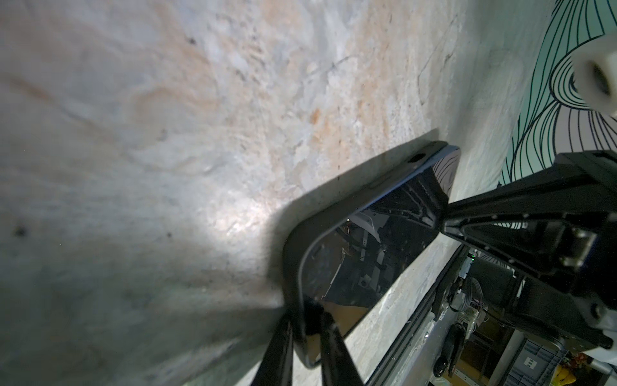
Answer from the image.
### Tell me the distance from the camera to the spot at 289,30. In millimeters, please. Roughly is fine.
about 60 millimetres

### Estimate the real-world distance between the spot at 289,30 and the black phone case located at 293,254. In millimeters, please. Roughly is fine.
about 64 millimetres

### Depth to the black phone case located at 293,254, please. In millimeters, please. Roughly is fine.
about 76 millimetres

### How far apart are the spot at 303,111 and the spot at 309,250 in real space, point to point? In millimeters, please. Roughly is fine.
about 44 millimetres

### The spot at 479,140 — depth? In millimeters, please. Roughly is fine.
about 252 millimetres

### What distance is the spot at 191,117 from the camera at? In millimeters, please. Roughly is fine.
about 50 millimetres

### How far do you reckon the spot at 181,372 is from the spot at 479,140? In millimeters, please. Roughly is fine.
about 325 millimetres

